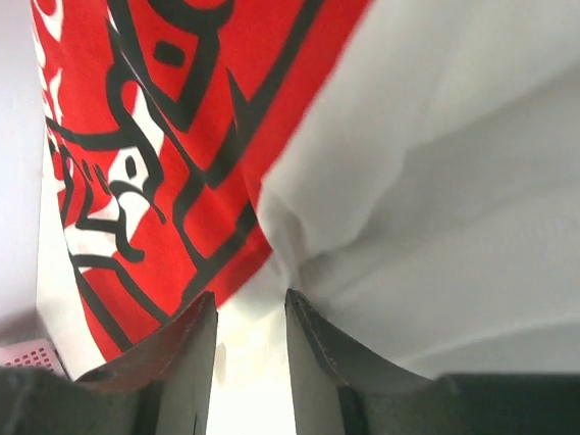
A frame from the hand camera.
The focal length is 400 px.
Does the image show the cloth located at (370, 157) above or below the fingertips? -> above
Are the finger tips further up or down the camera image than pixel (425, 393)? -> up
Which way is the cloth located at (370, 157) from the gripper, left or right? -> right
